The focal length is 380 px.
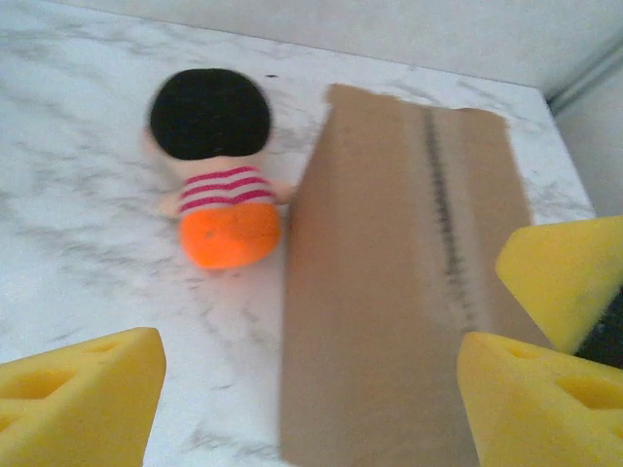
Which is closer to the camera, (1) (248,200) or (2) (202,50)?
(1) (248,200)

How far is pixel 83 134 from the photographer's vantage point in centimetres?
35.3

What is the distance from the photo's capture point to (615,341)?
0.242 ft

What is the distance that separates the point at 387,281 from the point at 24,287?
27.6 centimetres

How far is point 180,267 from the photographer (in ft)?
1.09

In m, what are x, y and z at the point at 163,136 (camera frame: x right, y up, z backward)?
(-0.118, 0.076, -0.304)

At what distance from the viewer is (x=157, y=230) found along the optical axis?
13.37 inches

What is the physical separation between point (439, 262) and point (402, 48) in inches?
15.93

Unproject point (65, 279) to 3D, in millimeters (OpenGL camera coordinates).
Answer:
(-195, -38, -301)

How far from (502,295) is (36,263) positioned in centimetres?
33.8

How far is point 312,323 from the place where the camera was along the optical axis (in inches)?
9.76

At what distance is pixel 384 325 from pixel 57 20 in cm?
44.9

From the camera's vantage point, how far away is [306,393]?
0.813 ft

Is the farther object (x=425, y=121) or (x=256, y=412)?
(x=256, y=412)

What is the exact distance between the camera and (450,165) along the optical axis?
247 mm

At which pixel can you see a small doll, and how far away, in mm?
(218, 185), 298 mm

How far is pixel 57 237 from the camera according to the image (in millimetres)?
311

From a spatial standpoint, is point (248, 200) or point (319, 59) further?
point (319, 59)
